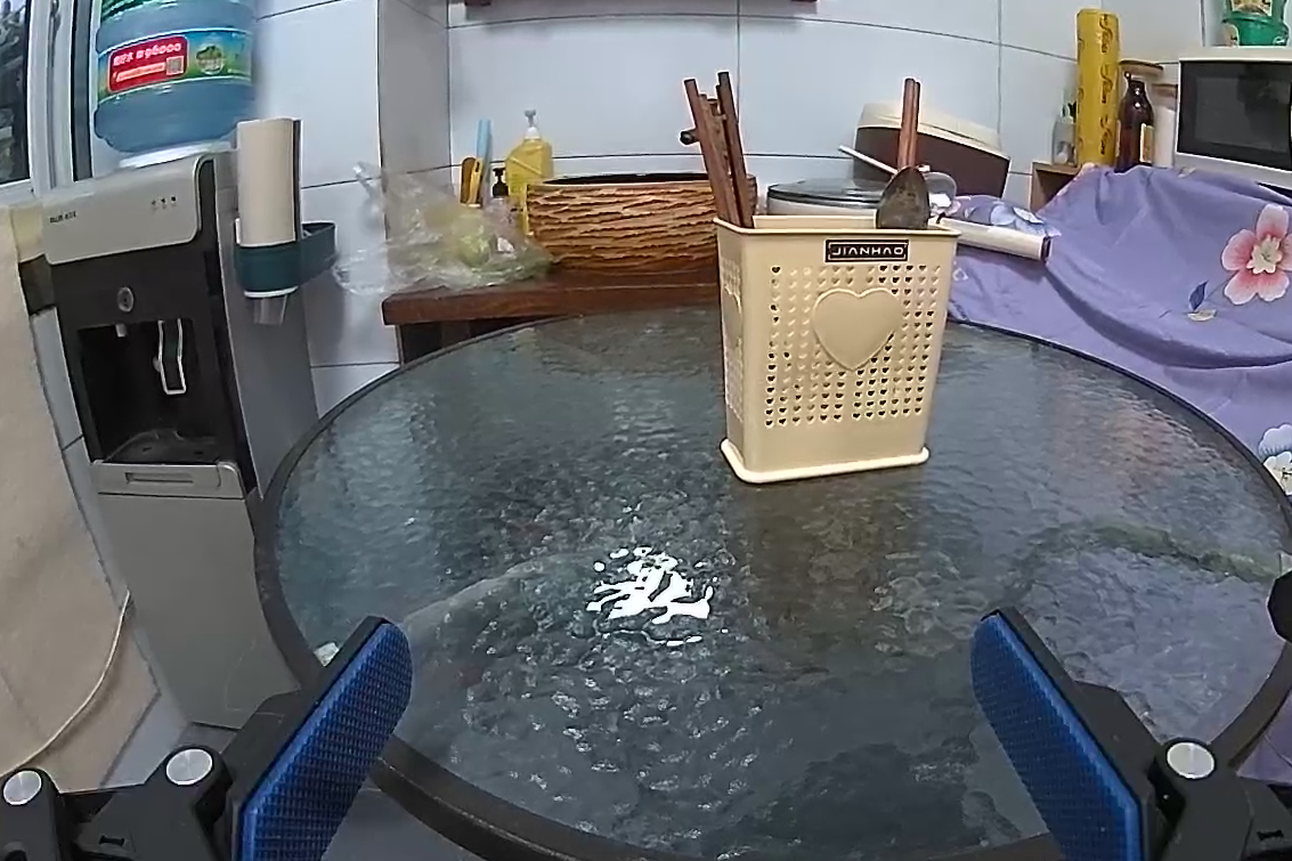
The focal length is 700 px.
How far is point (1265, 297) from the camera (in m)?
0.734
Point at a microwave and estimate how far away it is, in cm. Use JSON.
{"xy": [1243, 129], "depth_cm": 84.9}
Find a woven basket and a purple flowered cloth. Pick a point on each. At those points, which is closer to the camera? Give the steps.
Woven basket: pixel (648, 221), depth ≈ 99.5 cm
Purple flowered cloth: pixel (1268, 350), depth ≈ 69.3 cm
Comparison: 69.3 < 99.5
Closer: purple flowered cloth
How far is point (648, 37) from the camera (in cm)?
127.1
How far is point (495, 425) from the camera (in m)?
0.530
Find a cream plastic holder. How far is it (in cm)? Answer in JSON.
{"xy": [831, 309], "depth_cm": 39.9}
